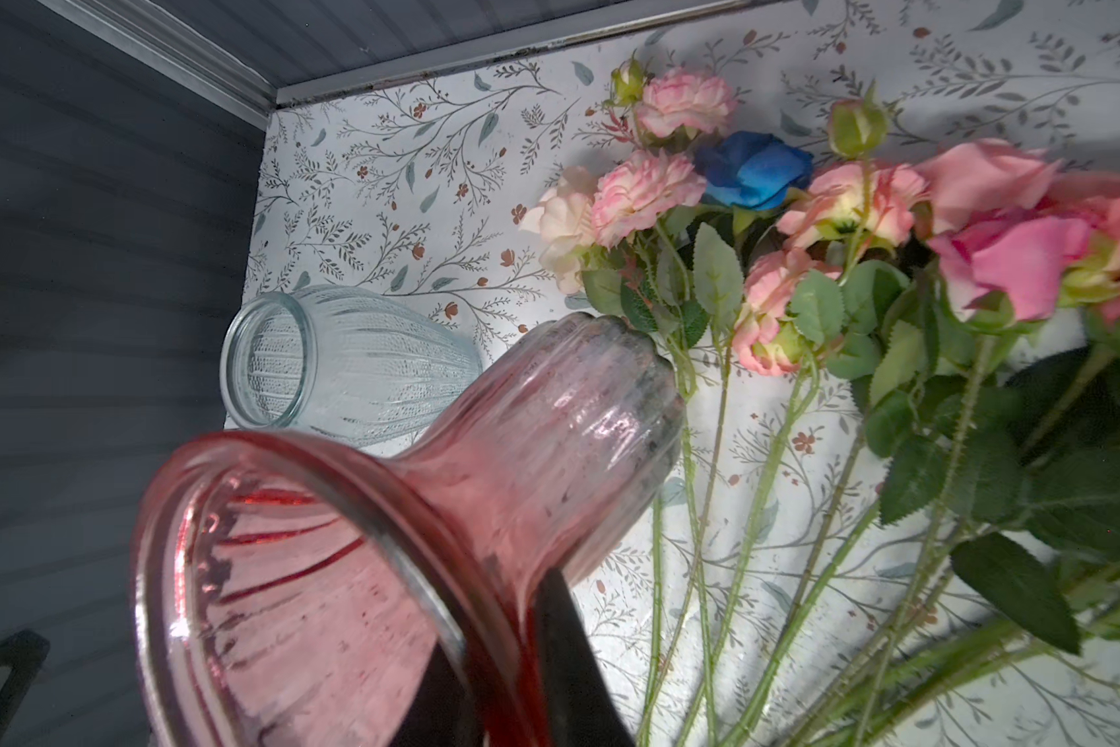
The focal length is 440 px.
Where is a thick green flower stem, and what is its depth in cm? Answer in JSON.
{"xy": [987, 341], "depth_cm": 23.0}
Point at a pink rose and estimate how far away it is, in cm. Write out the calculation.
Position in the image: (653, 183)
Opposite edges: (625, 161), (656, 220)
Size in the image = √((656 - 625)² + (220 - 161)²) = 67 px
Physical size ≈ 4.3 cm
Distance from the camera = focal length × physical size / size in the image = 440 × 4.3 / 67 = 28.2 cm
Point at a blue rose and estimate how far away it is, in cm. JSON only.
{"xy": [750, 167], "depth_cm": 27.7}
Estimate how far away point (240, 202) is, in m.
0.634
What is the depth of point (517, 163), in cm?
42.1
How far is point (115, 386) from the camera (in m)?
0.520
